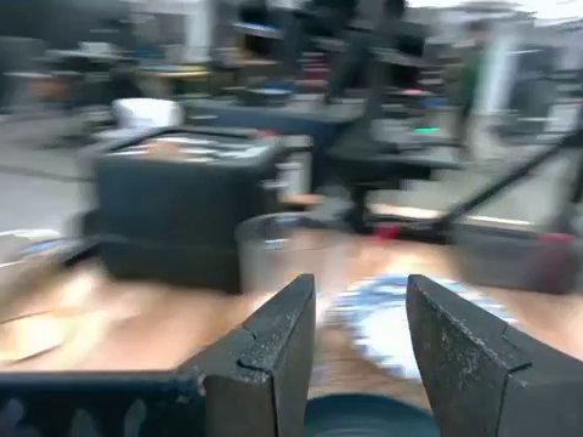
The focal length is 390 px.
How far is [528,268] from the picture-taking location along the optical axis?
1.750ft

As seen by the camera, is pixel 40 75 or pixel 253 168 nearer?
pixel 253 168

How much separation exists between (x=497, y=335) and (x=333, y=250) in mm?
580

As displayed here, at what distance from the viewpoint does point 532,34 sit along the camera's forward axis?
3857 mm

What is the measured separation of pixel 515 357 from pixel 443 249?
2.134ft

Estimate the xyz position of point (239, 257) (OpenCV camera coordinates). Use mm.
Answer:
(-62, 49, 493)

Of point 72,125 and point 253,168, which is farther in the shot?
point 72,125

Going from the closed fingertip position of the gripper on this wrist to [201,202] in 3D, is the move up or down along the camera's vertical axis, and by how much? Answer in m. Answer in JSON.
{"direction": "up", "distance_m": 0.039}

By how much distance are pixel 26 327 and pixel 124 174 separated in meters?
0.184

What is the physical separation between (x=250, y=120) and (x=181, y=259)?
0.669 meters

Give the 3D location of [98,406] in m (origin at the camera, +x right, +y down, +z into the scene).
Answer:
(-0.018, 0.017, 0.038)

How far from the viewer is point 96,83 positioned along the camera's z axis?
4.277 meters

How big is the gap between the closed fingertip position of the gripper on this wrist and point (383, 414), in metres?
0.245

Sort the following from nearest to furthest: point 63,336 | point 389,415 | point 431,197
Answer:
1. point 389,415
2. point 63,336
3. point 431,197

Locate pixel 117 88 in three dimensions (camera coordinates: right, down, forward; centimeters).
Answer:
(-181.7, -137.1, 430.1)

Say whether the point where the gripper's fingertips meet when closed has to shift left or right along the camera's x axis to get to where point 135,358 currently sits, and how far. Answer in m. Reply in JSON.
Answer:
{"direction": "left", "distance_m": 0.172}

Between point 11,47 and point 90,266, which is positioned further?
point 11,47

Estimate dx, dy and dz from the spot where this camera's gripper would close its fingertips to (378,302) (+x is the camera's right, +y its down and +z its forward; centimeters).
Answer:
(8.2, 7.8, 34.4)

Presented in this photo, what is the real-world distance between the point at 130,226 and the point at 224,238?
115mm

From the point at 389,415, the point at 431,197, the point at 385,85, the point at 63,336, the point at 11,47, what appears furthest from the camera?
the point at 11,47

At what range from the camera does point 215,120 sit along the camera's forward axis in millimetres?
1122

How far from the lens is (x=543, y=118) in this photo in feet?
13.404

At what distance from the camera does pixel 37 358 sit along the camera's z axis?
395 millimetres

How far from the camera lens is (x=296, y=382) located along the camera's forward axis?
0.253 ft

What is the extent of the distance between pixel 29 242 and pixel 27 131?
476.1 centimetres

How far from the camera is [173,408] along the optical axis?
37 mm

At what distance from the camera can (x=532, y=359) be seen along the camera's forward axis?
0.058 m
